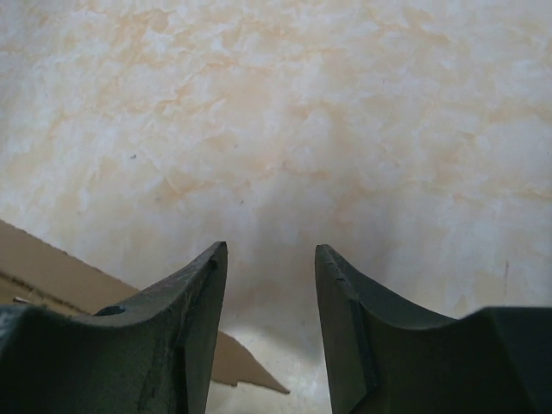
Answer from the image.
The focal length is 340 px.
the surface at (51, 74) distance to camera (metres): 0.41
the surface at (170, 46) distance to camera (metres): 0.35
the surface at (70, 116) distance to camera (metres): 0.38
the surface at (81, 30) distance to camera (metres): 0.41
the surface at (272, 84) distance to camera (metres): 0.30
